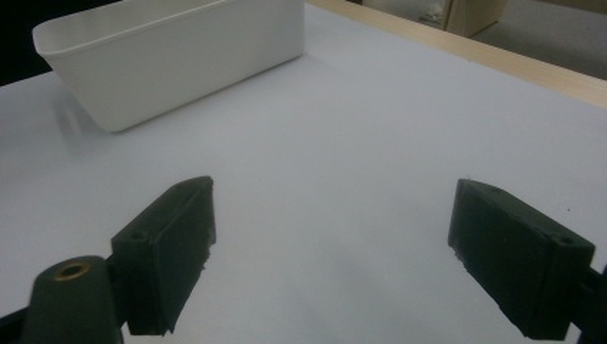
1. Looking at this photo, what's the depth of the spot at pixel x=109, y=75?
29 cm
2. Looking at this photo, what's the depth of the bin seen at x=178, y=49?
31 cm
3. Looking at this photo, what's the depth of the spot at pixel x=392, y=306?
19 cm
